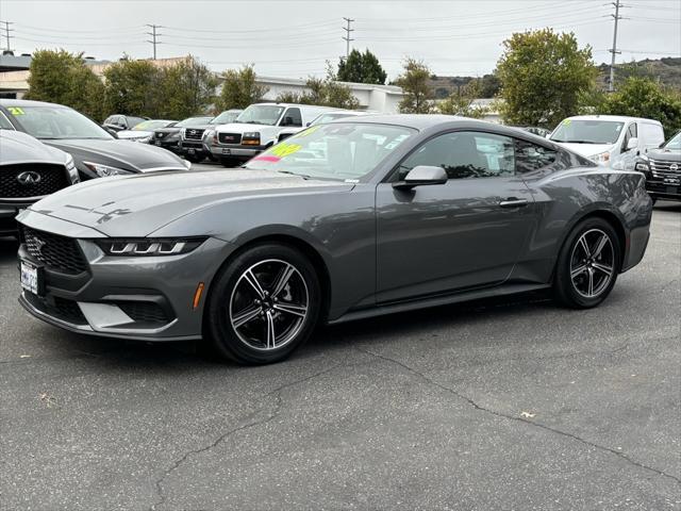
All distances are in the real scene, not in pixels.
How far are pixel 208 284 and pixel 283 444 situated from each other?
43.1 inches

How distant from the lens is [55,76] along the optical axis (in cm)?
4538

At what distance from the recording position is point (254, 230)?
426 cm

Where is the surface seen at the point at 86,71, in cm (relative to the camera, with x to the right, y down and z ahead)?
(-1525, -1103, 4538)

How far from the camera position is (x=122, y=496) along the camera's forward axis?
2.91 metres

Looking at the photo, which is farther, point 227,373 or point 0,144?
point 0,144

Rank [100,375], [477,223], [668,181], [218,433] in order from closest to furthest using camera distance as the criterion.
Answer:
[218,433] → [100,375] → [477,223] → [668,181]

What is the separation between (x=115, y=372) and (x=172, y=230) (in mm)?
877

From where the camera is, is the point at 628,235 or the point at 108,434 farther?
the point at 628,235

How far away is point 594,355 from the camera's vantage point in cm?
496

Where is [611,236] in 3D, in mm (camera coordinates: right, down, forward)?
(2208, -152, 6156)

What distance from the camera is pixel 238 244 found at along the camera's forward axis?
4.21m

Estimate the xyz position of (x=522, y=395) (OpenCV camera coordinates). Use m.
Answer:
(1.01, 0.77, 4.17)

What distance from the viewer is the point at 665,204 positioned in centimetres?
1603

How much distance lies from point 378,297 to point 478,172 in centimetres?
128

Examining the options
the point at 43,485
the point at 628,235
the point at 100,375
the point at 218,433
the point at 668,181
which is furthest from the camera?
the point at 668,181

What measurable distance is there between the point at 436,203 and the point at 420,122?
0.68 m

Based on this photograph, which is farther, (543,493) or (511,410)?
(511,410)

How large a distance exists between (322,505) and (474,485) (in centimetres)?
65

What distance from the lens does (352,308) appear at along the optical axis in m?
4.77

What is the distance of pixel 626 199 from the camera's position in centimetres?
624

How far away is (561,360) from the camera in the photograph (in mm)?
4824

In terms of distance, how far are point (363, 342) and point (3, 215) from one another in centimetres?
365
